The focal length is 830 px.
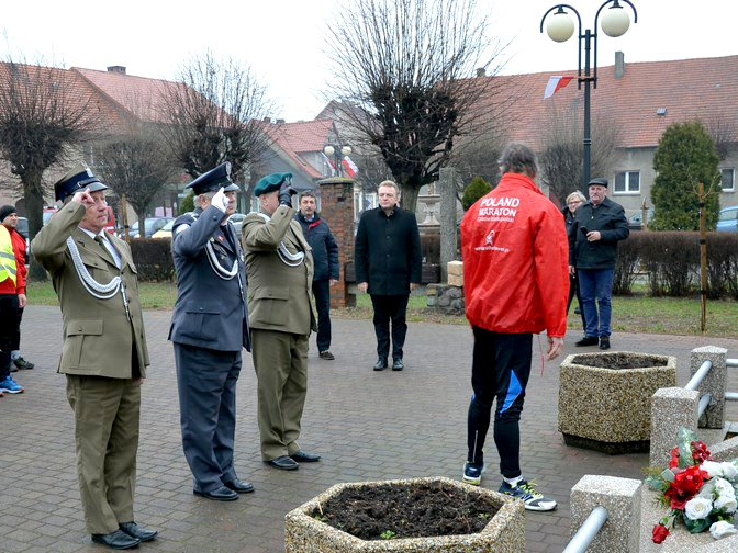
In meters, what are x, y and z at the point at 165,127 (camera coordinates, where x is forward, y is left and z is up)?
(27.78, 6.89, 5.04)

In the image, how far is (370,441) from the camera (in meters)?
6.59

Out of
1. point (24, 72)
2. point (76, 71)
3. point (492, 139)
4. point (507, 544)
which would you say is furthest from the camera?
point (76, 71)

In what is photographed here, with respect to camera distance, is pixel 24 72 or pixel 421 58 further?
pixel 24 72

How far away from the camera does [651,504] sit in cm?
474

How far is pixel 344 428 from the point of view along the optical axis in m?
7.01

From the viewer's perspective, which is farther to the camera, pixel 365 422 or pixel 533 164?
pixel 365 422

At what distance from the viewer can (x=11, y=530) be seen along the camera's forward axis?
15.6 feet

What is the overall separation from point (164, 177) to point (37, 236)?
1347 inches

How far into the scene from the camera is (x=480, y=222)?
16.3 feet

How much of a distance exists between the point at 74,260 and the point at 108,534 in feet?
4.99

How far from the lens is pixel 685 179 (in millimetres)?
31942

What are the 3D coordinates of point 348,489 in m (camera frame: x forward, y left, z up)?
(3.37, 0.08, -0.86)

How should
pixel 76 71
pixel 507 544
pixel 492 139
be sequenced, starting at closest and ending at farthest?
pixel 507 544 < pixel 492 139 < pixel 76 71

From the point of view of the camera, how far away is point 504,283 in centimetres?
479

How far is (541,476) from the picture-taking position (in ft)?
18.6

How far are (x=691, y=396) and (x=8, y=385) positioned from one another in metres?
6.59

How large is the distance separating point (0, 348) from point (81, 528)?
4.20 meters

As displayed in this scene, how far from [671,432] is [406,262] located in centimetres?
472

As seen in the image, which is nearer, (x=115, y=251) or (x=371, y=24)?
(x=115, y=251)

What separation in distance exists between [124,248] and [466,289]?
206cm

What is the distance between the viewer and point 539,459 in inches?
239

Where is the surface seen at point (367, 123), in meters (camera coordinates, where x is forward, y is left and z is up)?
(18.86, 0.05, 3.46)
